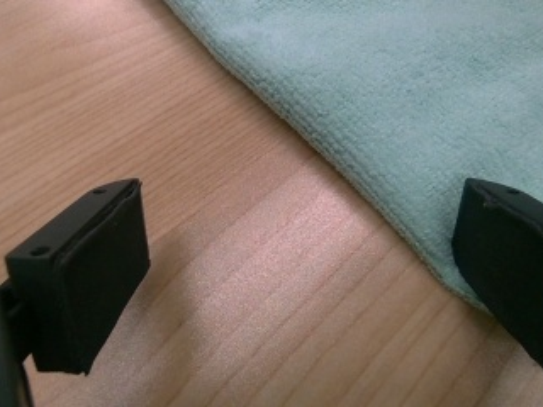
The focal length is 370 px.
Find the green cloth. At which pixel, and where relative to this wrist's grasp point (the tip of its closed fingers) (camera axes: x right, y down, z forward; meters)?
(460, 94), offset (0.044, -0.040, -0.006)

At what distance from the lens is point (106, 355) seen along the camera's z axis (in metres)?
0.097

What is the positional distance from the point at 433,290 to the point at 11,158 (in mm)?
141

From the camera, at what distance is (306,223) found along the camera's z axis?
11.0 centimetres

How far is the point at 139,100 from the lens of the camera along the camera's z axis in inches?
5.24

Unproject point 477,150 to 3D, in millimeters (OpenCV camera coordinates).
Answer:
(57, -15, 100)

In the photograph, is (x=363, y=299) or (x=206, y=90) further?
(x=206, y=90)

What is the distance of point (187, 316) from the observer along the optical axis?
0.100 metres

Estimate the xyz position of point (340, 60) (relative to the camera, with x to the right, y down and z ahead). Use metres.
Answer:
(0.021, -0.044, 0.111)

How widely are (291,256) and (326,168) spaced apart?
0.031 m

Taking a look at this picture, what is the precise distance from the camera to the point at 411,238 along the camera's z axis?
0.311 feet

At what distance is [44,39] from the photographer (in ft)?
0.490

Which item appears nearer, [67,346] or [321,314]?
[67,346]

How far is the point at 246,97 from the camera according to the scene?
0.429 feet

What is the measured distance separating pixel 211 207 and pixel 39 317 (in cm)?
5.7

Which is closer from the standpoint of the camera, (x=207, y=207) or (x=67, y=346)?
(x=67, y=346)

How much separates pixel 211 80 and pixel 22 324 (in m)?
0.100

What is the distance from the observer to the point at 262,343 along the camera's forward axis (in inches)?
3.79
